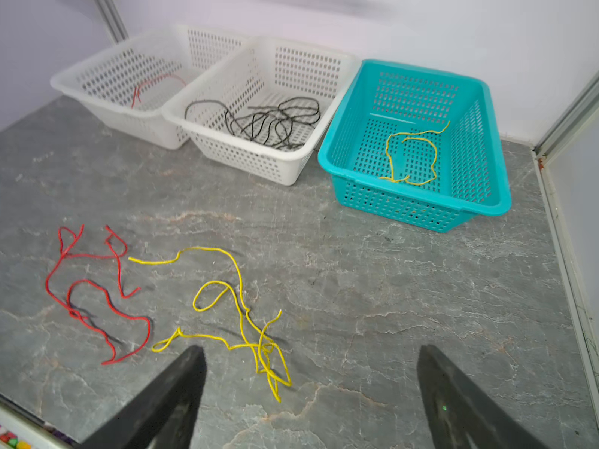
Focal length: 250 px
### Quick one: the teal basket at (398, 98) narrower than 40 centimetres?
Yes.

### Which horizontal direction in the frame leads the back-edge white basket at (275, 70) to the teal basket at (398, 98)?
right

